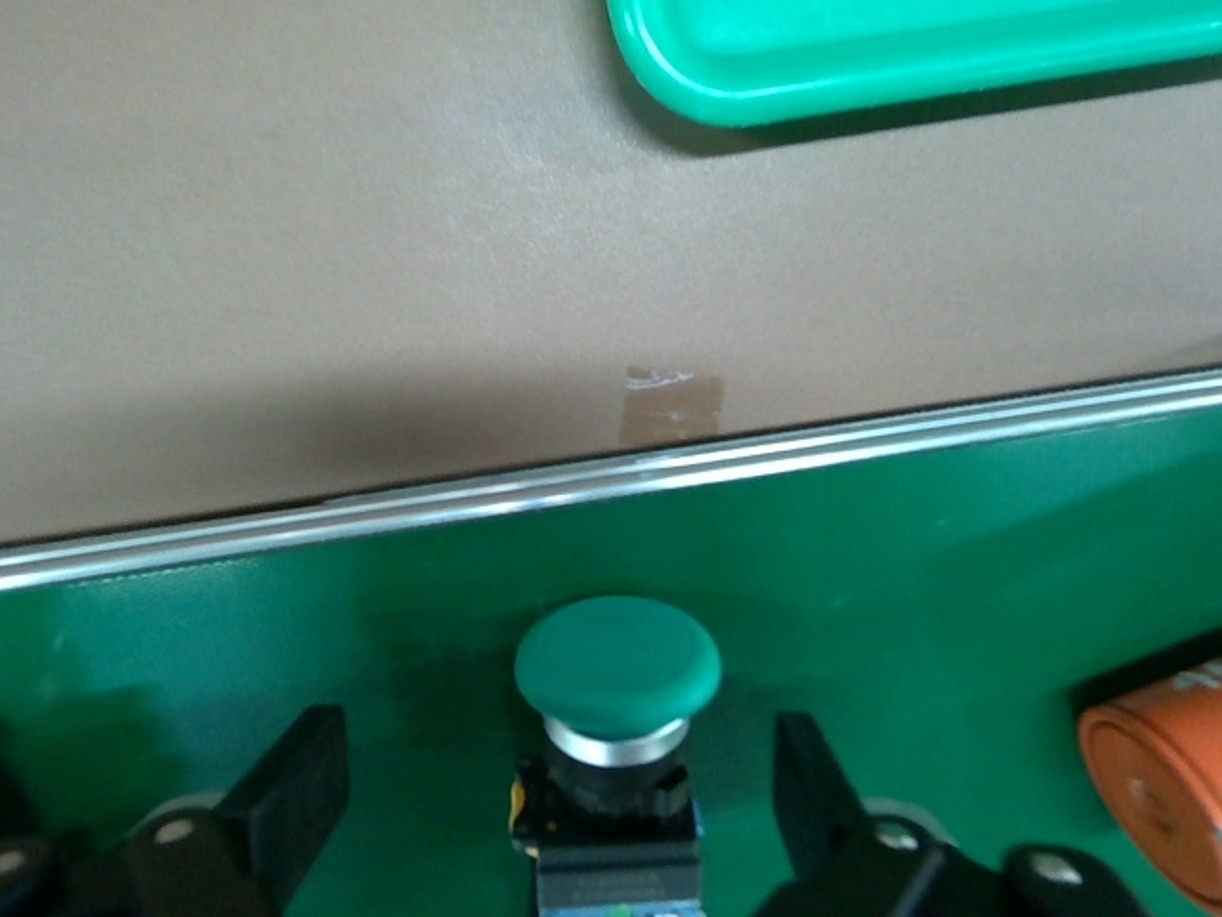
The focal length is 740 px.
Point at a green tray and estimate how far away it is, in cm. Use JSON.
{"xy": [728, 62], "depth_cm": 19.2}
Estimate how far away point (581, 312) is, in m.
0.211
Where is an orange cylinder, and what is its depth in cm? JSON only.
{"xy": [1152, 744], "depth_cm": 16.0}
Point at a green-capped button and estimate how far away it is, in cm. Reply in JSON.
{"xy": [617, 667], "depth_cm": 14.6}
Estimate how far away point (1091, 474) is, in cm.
16.3
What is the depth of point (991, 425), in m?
0.161
